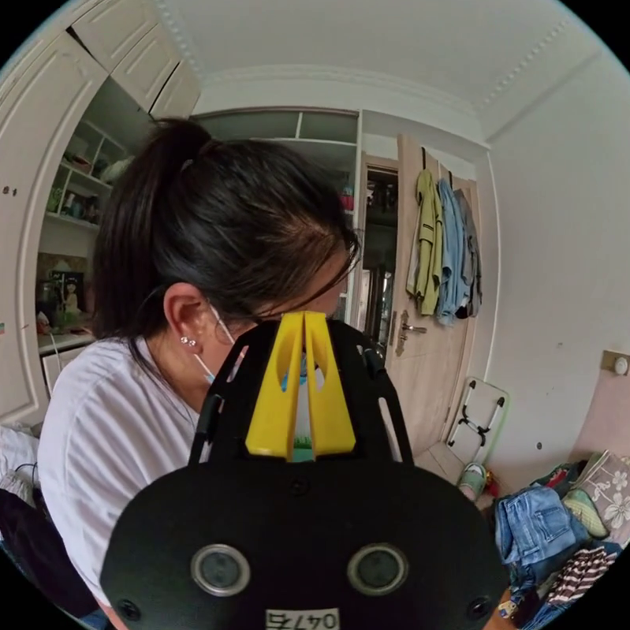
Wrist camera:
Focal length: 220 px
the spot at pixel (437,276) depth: 1123 millimeters
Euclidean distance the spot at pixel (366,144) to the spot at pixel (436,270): 1287 millimeters
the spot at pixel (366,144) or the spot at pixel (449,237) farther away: the spot at pixel (366,144)
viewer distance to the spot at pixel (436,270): 1120 millimeters
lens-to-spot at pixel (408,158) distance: 1185 millimeters
